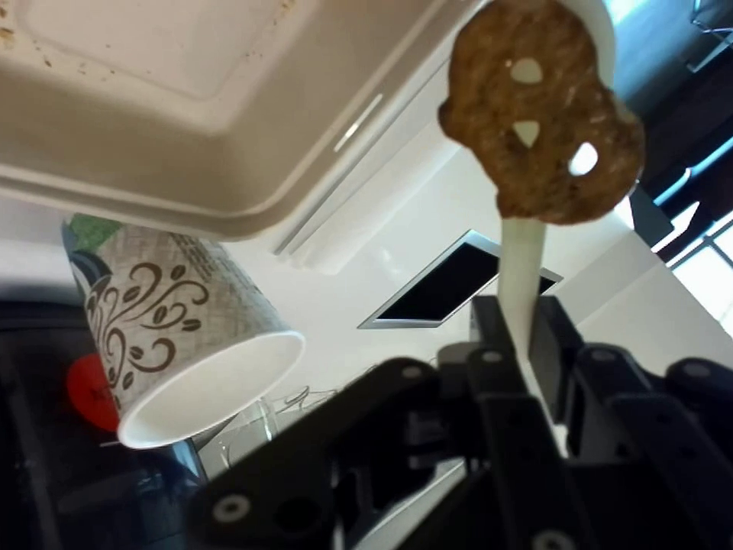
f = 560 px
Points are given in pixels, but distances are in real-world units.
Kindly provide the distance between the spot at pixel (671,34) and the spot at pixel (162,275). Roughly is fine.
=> roughly 102 in
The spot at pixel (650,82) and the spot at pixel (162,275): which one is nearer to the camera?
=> The spot at pixel (162,275) is the nearer one.
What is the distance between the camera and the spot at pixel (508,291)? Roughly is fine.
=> Around 6 in.
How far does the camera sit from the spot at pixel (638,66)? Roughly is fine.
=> Looks like 91 in.
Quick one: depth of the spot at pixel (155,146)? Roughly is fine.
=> 10 in or so.
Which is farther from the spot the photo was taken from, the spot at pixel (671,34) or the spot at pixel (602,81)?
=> I think the spot at pixel (671,34).
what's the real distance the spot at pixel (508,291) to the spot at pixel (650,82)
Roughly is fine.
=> Around 110 in.
